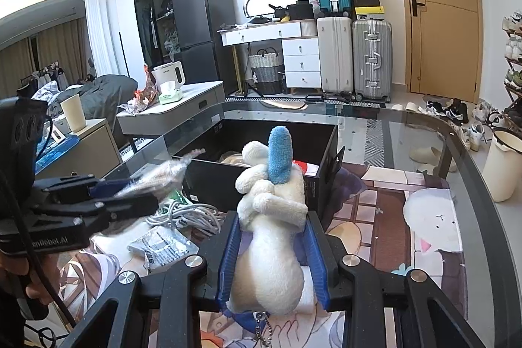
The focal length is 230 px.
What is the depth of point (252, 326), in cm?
15.4
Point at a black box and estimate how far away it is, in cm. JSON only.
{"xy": [360, 0], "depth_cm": 153.3}
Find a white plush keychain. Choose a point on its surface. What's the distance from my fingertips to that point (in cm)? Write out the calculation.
Where the fingertips would meet: at (273, 225), depth ~ 12.9 cm
White plush keychain: at (271, 211), depth ~ 10.4 cm
Ahead = object depth - fingertip depth = 10.4 - 12.9 = -2.5 cm
Right of the fingertips ~ -0.1 cm
Down from the fingertips ~ -1.4 cm
Distance = sqrt(ahead**2 + right**2 + down**2) = sqrt((-2.5)**2 + (-0.1)**2 + (-1.4)**2) = 2.9 cm
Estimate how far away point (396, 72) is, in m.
2.06
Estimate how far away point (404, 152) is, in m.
0.36
